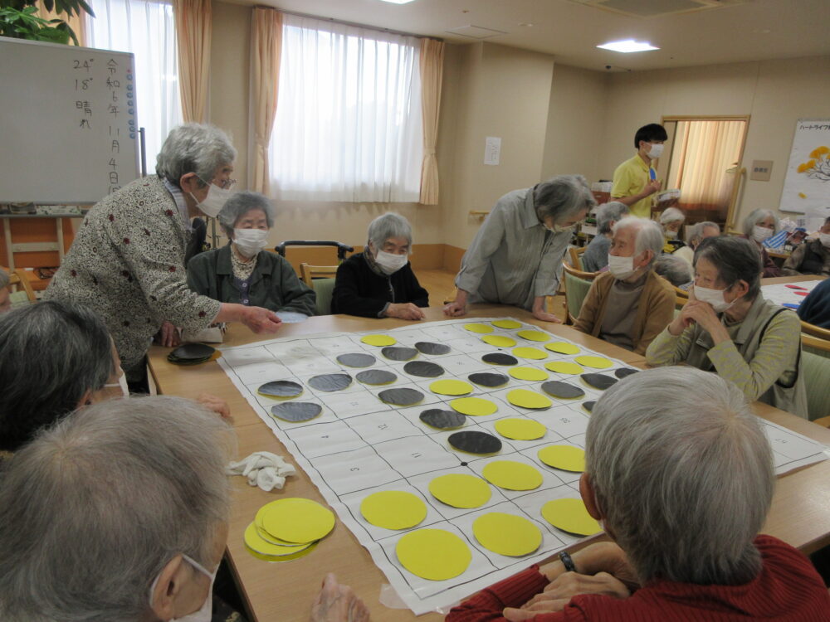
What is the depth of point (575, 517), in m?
1.052
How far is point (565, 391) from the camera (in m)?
1.634
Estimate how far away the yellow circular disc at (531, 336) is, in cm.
218.4
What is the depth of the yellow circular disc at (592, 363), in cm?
191.0
